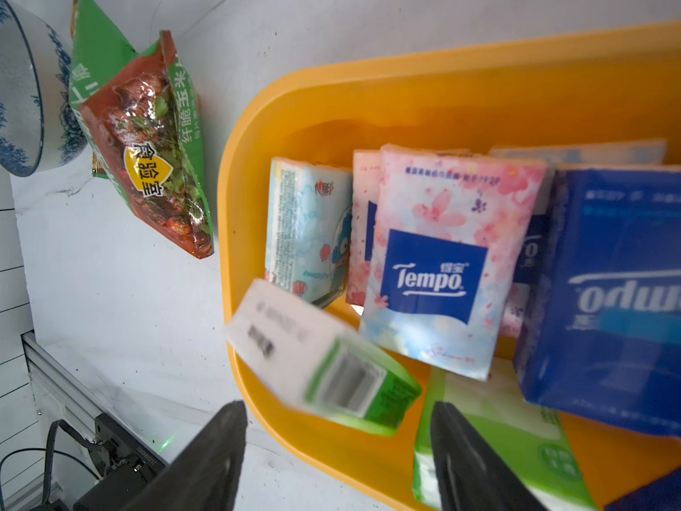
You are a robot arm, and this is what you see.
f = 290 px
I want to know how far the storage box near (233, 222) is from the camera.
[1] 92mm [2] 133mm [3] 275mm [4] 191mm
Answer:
2
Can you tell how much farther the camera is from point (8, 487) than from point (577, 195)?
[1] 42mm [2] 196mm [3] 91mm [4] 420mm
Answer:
4
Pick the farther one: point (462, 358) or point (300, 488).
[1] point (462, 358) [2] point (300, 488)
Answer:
2
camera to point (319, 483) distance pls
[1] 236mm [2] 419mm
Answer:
1
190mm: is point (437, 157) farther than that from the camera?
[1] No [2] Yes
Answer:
1
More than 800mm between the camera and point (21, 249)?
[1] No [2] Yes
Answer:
1
